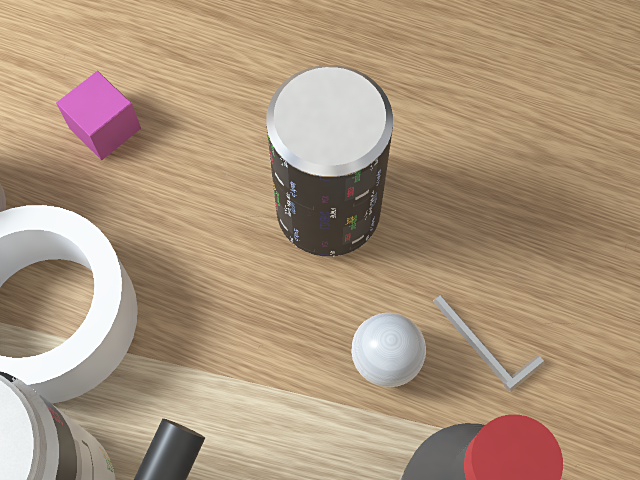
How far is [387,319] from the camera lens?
1.718 feet

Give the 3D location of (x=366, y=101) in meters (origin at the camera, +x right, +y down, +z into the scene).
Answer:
(0.024, -0.072, 0.481)

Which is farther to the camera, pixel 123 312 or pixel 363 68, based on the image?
pixel 363 68

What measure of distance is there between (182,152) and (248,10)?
11.8cm

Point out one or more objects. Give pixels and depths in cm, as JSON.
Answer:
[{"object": "can", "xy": [329, 157], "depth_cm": 46.9}, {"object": "ball", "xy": [388, 349], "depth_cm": 51.3}]

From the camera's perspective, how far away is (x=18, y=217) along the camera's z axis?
53.6 cm

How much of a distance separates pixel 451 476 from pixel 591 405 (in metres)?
0.226

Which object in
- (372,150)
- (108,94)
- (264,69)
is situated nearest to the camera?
(372,150)

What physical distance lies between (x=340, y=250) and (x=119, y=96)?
0.170 m

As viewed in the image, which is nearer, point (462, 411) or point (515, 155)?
point (462, 411)

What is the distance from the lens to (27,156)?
23.86 inches

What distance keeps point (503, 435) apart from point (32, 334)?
34.5cm

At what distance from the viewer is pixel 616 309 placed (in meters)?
0.566

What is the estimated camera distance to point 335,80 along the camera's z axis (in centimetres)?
48.6

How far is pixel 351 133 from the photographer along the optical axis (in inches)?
18.65

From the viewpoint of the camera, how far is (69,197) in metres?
0.595

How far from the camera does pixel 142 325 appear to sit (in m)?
0.563

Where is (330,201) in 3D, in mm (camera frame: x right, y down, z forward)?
(6, -21, 498)
